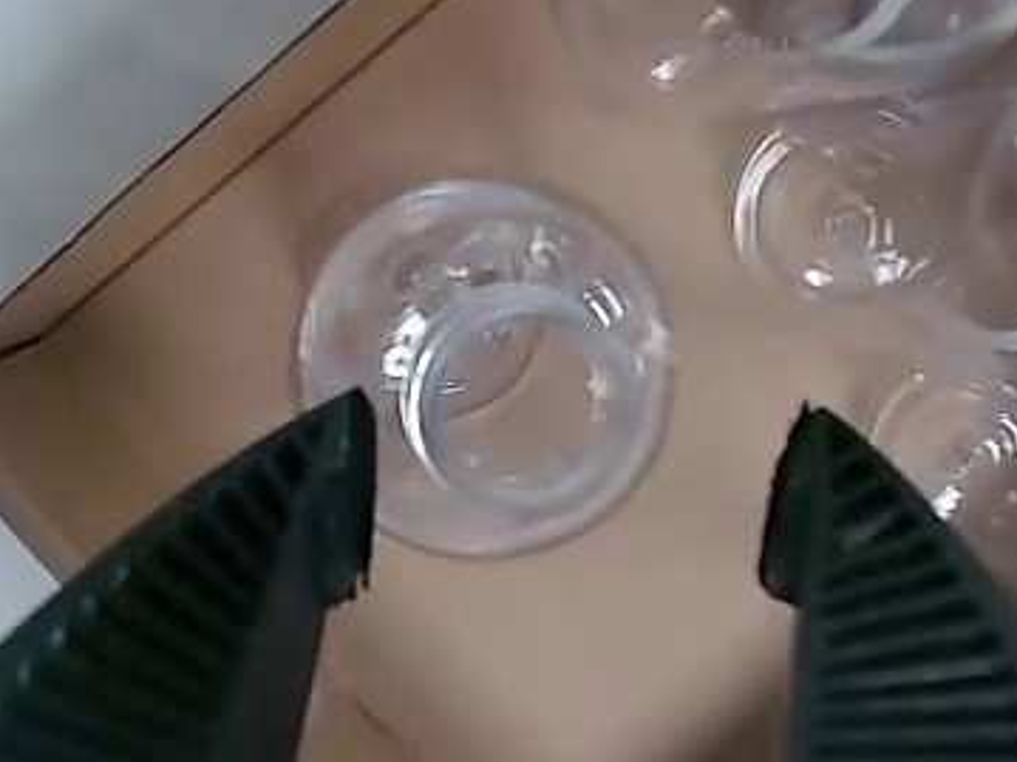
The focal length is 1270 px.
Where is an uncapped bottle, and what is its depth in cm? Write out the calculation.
Pixel: (491, 372)
Edges: (395, 198), (590, 524)
Size in pixels = sqrt((590 - 395)^2 + (524 - 198)^2) = 380 px
Physical size: about 6.8 cm
Distance from the camera = focal length * physical size / size in pixels = 1270 * 6.8 / 380 = 22.7 cm
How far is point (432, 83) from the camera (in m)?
0.222
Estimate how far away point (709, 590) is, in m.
0.230
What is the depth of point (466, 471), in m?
0.226
